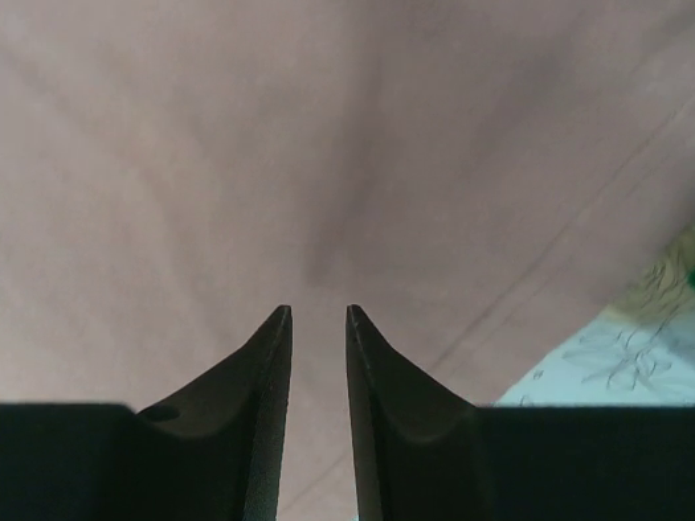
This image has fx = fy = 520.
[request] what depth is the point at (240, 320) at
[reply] Depth: 18.2 cm.
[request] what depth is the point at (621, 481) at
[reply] Depth: 3.2 cm.
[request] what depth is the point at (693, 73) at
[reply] Depth: 12.7 cm.
